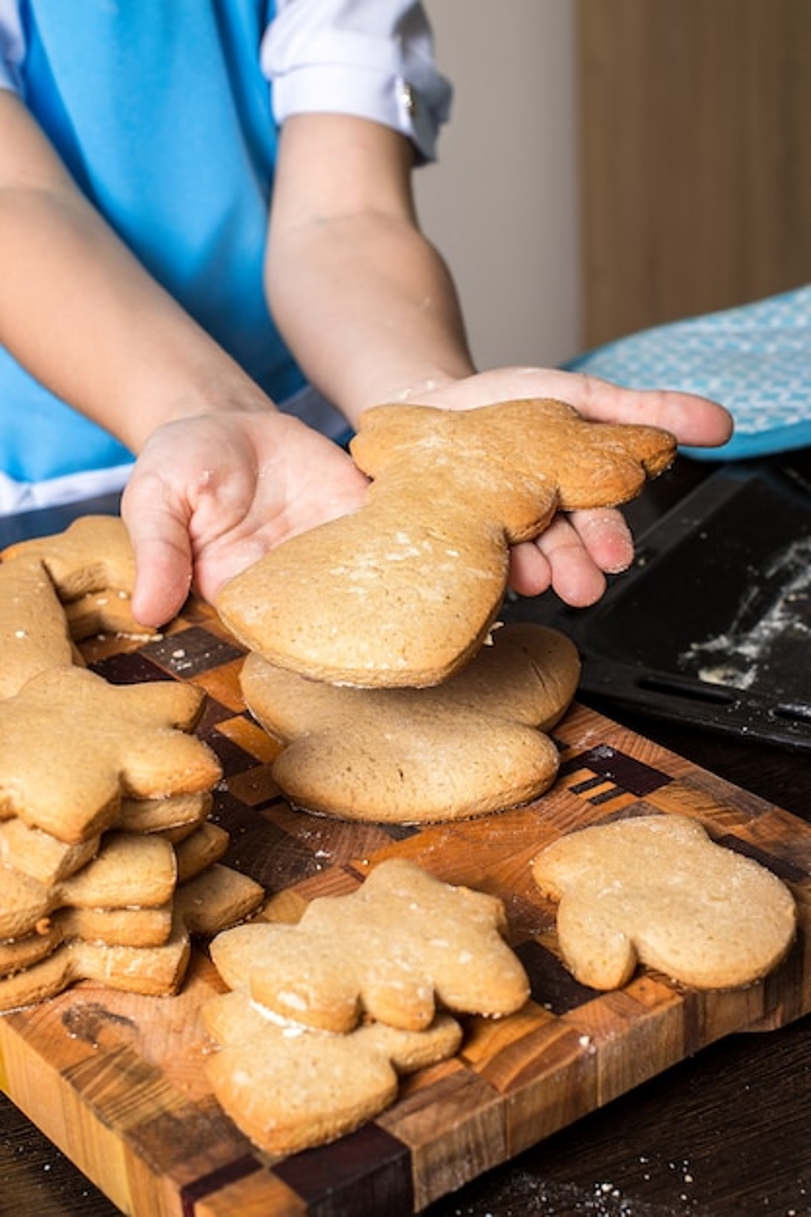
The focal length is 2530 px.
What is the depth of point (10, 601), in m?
0.776
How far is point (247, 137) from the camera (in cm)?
100.2
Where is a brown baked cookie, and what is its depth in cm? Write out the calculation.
Location: (430, 537)
Endpoints: (259, 654), (652, 428)
Span in pixels = sqrt((652 - 259)^2 + (654 - 428)^2) = 453 px
Real span: about 12.5 cm
Depth = focal length * real span / span in pixels = 2530 * 12.5 / 453 = 69.8 cm
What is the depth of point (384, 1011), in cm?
61.2
